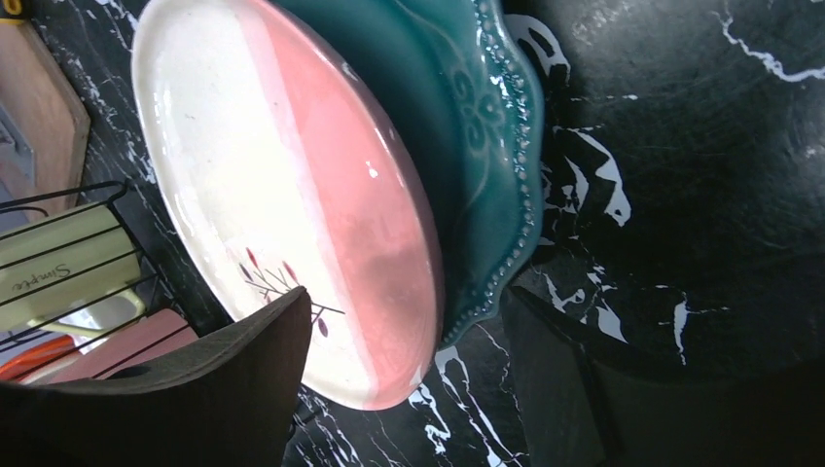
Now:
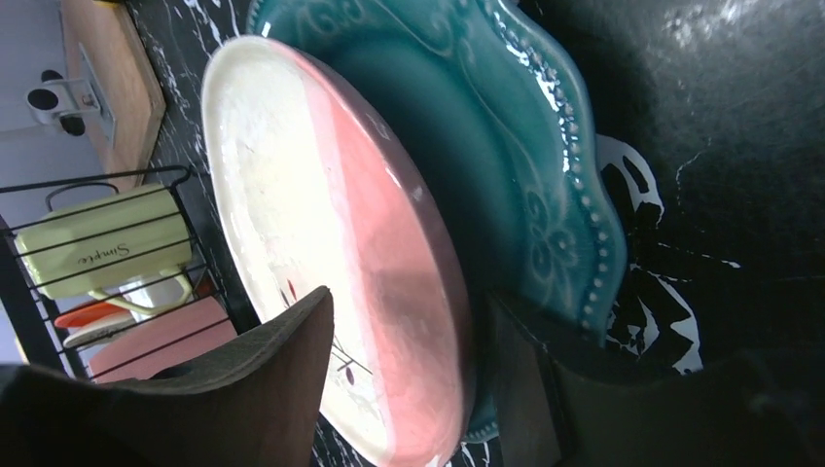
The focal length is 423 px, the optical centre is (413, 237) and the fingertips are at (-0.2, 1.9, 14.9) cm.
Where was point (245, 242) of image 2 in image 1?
[195, 226]
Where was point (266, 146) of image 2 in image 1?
[208, 108]
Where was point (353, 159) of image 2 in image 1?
[299, 83]
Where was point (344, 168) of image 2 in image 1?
[291, 98]
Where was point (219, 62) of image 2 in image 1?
[147, 22]
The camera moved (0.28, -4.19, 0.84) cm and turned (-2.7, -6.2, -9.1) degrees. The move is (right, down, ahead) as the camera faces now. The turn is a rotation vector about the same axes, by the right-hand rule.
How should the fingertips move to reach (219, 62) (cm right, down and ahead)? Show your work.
Same point in image 1: (147, 22)
Lens distortion: small
Without the rotation = (147, 22) rotated by (2.7, 6.2, 9.1) degrees = (238, -26)
Parallax in y = -26 - 62 = -88 px
Pixels from centre = -26 - 237 = -263 px
Depth = (focal length * move down - pixels from centre * move ahead) / parallax = (423 * (-4.19) - (-263) * 0.84) / (-88) = (-1772.37 - (-220.92)) / (-88) = -1551.45 / (-88) = 17.6 cm
Right of the camera: about -8.2 cm
Down from the camera: about -7.4 cm
From the fingertips = (right, down, depth) - fingertips = (-8.2, -7.4, 17.6) - (-0.2, 1.9, 14.9) = (-8.0, -9.3, 2.7) cm
Would the fingertips close on that exact spot? no
